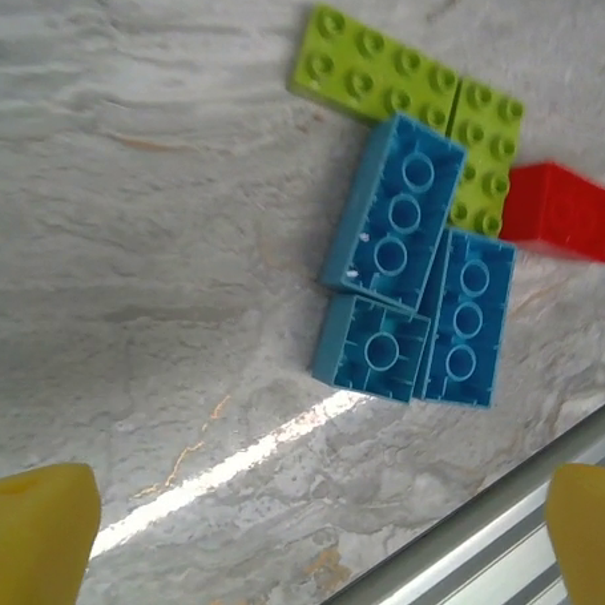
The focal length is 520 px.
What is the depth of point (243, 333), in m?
0.187
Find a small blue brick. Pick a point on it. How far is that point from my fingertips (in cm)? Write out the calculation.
Where the fingertips would meet: pixel (321, 493), depth ≈ 9.3 cm
Small blue brick: pixel (474, 266), depth ≈ 19.7 cm
Ahead = object depth - fingertip depth = 19.7 - 9.3 = 10.4 cm
Right of the fingertips ≈ 5.9 cm
Down from the fingertips ≈ -4.7 cm
Straight-line distance = sqrt(ahead^2 + right^2 + down^2) = sqrt(10.4^2 + 5.9^2 + (-4.7)^2) = 12.8 cm
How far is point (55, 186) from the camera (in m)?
0.164
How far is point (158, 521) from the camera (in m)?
0.177
